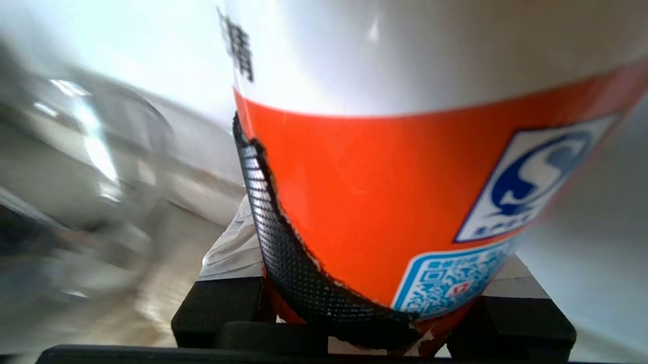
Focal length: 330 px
<question>I'd like to know the distance between the spot at (x=139, y=318) and the spot at (x=39, y=138). Report lengths in m.</question>
<answer>0.204 meters</answer>
<question>distance from camera to the spot at (x=79, y=135) (m)?</question>
<answer>0.260 meters</answer>
<question>Need depth of the spot at (x=86, y=327) from the camera. Report lengths in m.</question>
<answer>0.191 meters</answer>
<question>From the camera, how far is the spot at (x=39, y=138) (m)?</question>
<answer>0.284 meters</answer>
<question>How much distance separates the camera from the spot at (x=142, y=273) (m)?</question>
<answer>0.208 meters</answer>
<question>How far into the scene is the spot at (x=108, y=311), counting from the camera (m)?</question>
<answer>0.195 meters</answer>
<question>Now find how far the spot at (x=142, y=273) is from the spot at (x=86, y=327). Report lengths in m.</question>
<answer>0.040 meters</answer>
